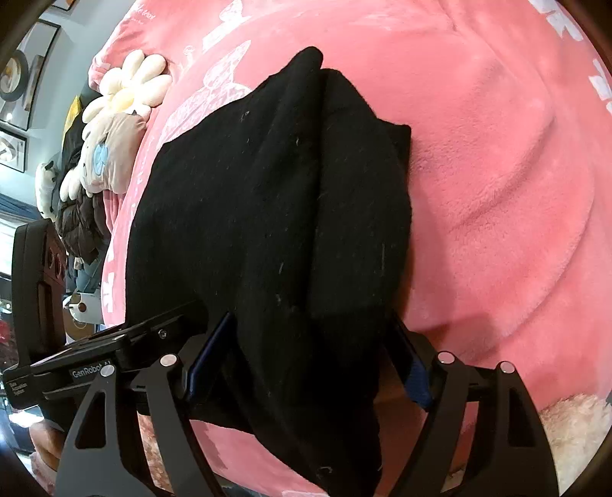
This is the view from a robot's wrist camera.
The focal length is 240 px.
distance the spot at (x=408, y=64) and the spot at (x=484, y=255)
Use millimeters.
153 millimeters
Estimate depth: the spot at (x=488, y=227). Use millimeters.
87 millimeters
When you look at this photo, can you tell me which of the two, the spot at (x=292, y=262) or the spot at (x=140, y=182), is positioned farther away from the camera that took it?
the spot at (x=140, y=182)
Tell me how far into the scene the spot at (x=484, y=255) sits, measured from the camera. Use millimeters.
86 millimeters
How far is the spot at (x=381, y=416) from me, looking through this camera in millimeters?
95 millimeters
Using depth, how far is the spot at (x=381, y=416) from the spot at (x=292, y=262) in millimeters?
95 millimeters
